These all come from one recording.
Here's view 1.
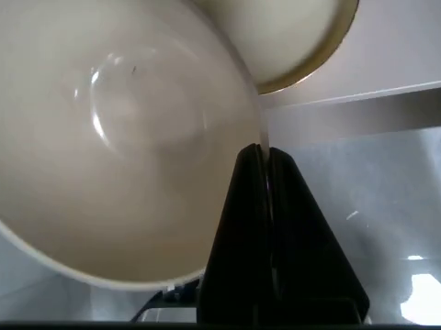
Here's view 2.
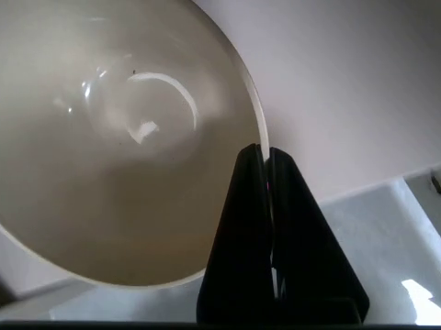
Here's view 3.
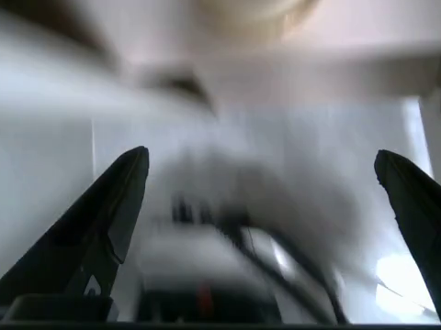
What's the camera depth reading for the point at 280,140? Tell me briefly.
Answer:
About 69.4 cm from the camera.
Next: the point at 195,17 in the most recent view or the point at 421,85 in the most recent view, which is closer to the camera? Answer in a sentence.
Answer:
The nearer one is the point at 195,17 in the most recent view.
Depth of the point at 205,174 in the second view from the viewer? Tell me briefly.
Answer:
18.0 cm from the camera.
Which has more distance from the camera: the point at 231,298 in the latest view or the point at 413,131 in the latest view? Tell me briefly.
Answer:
The point at 413,131 in the latest view, by depth.
